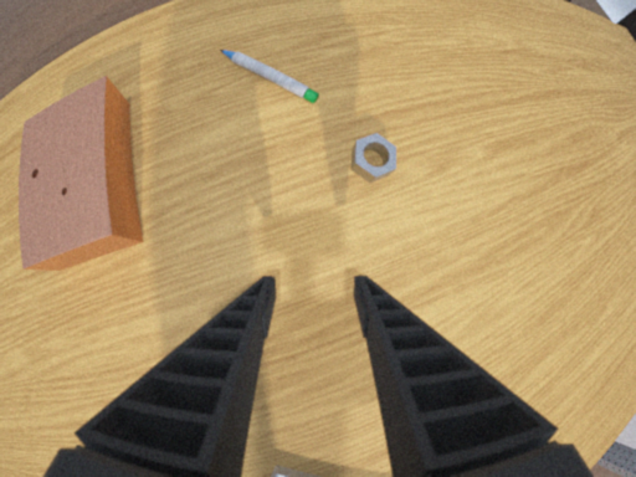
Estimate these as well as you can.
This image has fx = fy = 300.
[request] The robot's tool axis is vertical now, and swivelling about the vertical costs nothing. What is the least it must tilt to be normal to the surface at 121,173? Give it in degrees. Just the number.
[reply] 90
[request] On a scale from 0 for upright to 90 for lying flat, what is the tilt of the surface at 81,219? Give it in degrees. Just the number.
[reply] 90
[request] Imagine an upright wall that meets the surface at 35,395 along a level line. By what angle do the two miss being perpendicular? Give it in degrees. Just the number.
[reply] 0
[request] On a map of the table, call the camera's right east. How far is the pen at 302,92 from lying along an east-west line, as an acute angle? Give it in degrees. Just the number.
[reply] 33
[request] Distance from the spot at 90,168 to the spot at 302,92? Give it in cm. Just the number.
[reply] 14
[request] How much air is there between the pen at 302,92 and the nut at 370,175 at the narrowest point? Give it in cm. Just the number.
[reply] 4
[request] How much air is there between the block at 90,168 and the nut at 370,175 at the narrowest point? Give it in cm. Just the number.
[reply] 14
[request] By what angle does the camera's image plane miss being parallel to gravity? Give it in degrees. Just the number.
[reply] 81
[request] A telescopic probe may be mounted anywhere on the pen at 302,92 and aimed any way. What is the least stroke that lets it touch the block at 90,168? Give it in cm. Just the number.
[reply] 8
